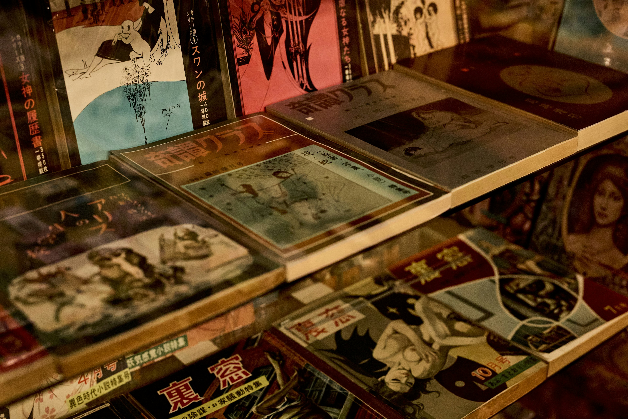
### The vintage japanese magazine located at (290, 188) — how long is it (centimeters)? Format: JSON
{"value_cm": 23.0}

### What is the depth value of the vintage japanese magazine located at (290, 188) (centimeters)? Format: JSON
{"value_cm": 58.8}

